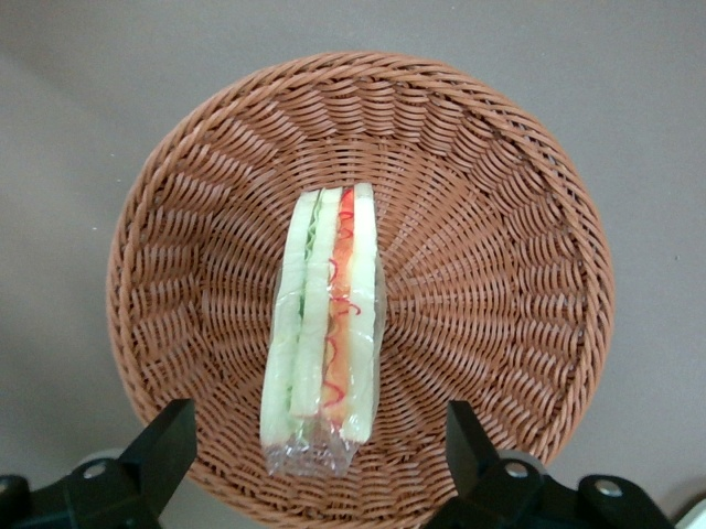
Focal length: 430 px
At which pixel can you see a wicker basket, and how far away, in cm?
(495, 233), 27.8 cm
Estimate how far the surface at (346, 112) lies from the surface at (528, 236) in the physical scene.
approx. 13.6 cm
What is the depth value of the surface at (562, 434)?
approx. 25.0 cm
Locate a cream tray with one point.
There isn't a cream tray in this view.
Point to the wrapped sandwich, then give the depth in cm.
(323, 342), 19.5 cm
